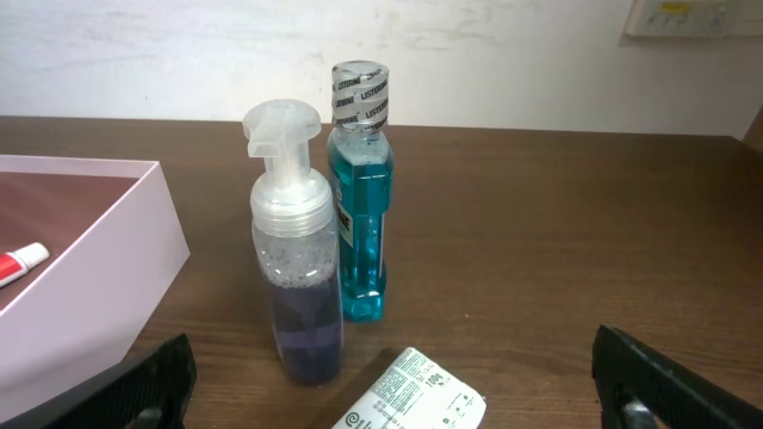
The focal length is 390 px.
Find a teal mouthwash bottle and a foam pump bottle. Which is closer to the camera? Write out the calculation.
Teal mouthwash bottle: pixel (359, 147), depth ~ 21.4 cm
Foam pump bottle: pixel (292, 207), depth ~ 18.1 cm
Comparison: 18.1 < 21.4
Closer: foam pump bottle
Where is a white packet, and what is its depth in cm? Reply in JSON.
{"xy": [417, 398], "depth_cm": 20.7}
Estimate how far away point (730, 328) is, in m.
0.292
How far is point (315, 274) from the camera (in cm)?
19.3
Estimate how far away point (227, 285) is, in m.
0.313
